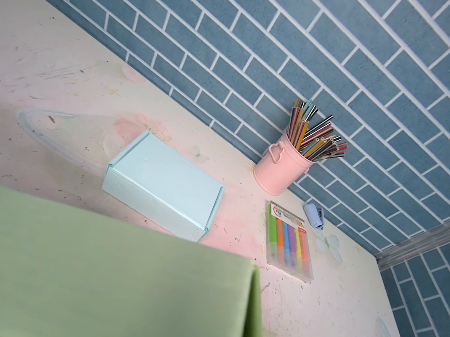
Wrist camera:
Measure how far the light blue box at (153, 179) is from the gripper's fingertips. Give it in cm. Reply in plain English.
It's 24.4 centimetres.

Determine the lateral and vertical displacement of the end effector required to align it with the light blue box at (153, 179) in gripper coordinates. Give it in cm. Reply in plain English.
It's 9.0 centimetres to the left and 2.7 centimetres down in the gripper's frame.

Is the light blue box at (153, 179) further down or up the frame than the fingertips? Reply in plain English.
The light blue box at (153, 179) is further up in the frame.

